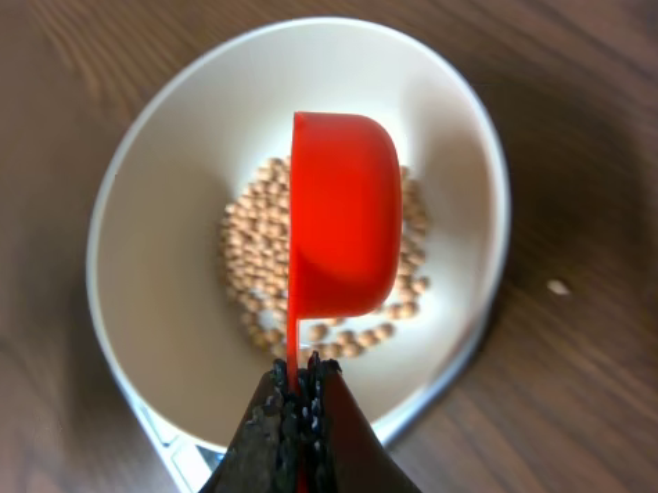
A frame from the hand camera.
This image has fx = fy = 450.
Input: Estimate how far the surface at column 227, row 122 lies from the surface at column 140, row 254 in the physical scene.
Output: 7.7 cm
Input: Say how far the surface at column 384, row 177 is from the surface at column 443, row 85.
Output: 6.4 cm
Input: Compute the depth of the surface at column 207, row 186 in camera coordinates.
Output: 23.1 cm
Input: Depth of the surface at column 197, row 465 from the viewer?
Output: 24.1 cm
Input: Of the surface at column 556, row 69 and the surface at column 443, row 85, which is a longer way from the camera?
Output: the surface at column 556, row 69
Input: Given the surface at column 384, row 177 and the surface at column 227, row 122, return the one closer to the camera.
Output: the surface at column 384, row 177
